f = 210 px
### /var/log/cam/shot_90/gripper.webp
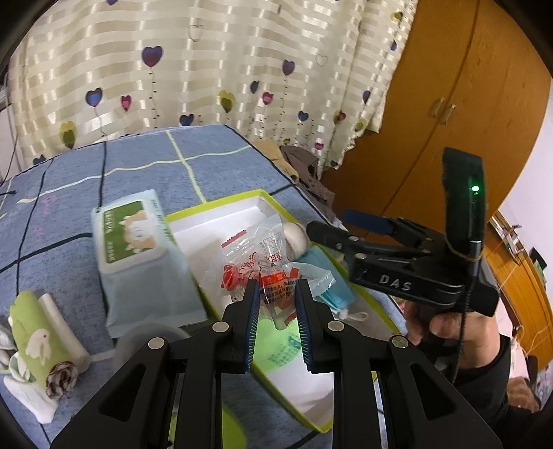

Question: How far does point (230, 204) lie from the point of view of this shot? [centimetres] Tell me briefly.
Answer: Around 29 cm.

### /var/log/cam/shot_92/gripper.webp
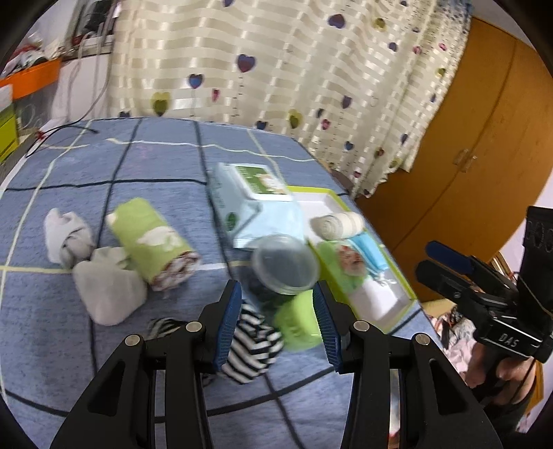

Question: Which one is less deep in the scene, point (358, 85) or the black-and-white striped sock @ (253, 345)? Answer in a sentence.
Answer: That would be the black-and-white striped sock @ (253, 345).

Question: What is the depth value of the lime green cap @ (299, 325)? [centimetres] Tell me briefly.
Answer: Close to 17 cm.

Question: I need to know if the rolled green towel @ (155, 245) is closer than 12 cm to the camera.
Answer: No

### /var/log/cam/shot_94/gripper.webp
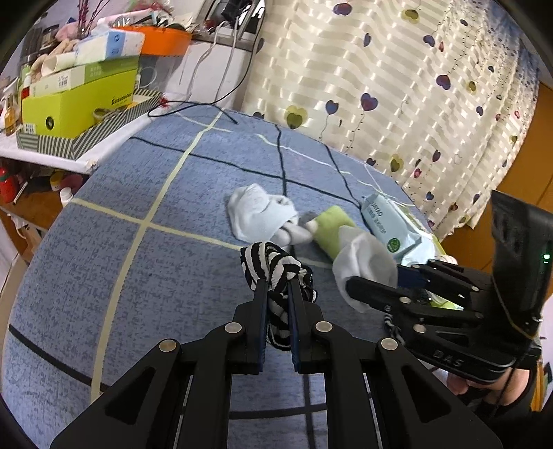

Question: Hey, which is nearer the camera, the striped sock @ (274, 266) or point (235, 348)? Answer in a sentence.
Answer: Point (235, 348) sits closer.

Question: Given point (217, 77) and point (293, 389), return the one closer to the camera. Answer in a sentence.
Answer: Point (293, 389) is the nearer one.

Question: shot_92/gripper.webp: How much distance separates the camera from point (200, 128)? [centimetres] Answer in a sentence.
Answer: Its depth is about 49 cm.

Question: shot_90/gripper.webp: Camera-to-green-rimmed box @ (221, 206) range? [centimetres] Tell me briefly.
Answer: Looks like 28 cm.

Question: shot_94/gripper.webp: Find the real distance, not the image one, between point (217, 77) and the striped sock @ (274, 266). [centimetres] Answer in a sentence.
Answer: It's about 69 cm.

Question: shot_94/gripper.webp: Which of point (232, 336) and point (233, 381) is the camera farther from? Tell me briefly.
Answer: Farther: point (233, 381)

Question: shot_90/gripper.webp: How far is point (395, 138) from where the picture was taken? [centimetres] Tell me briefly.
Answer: Roughly 75 cm.

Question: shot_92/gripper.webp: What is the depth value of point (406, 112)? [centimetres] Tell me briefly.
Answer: 73 cm, roughly.

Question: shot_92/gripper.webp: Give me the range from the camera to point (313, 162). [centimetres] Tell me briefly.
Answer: Around 58 cm.

